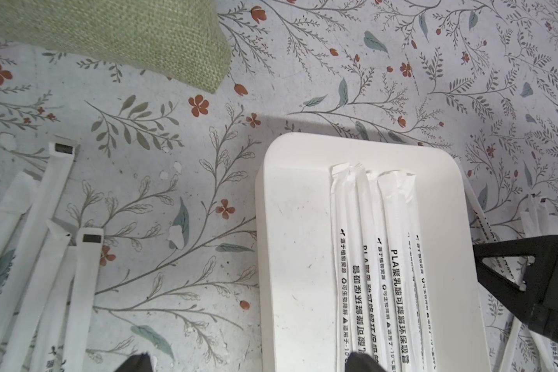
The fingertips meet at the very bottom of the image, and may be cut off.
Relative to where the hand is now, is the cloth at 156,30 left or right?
Left.
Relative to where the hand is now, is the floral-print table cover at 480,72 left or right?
Right.
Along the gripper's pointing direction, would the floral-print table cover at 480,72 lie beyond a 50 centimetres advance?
Nope.
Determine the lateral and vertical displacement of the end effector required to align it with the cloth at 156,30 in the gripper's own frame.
4.8 centimetres to the left, 10.8 centimetres up.
